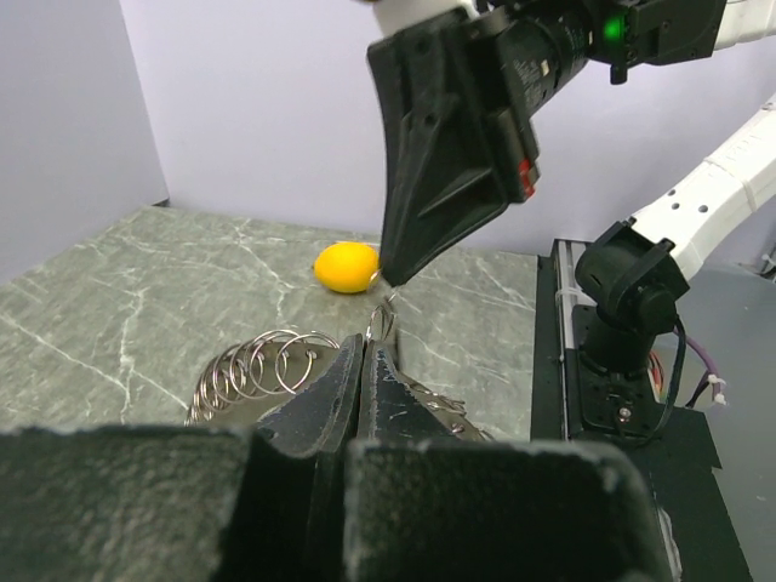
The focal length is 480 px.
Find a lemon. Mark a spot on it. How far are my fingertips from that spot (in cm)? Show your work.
Where the fingertips would meet: at (367, 350), depth ~ 14.9 cm
Lemon: at (346, 267), depth ~ 60.0 cm
Forward = object depth - fingertip depth = 60.0 - 14.9 = 45.1 cm
Right of the fingertips ~ -4.5 cm
Down from the fingertips ~ -5.1 cm
Total distance = sqrt(forward**2 + right**2 + down**2) = sqrt(45.1**2 + (-4.5)**2 + (-5.1)**2) = 45.6 cm
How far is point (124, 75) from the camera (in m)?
0.765
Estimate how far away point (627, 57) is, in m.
0.274
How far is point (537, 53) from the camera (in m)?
0.256
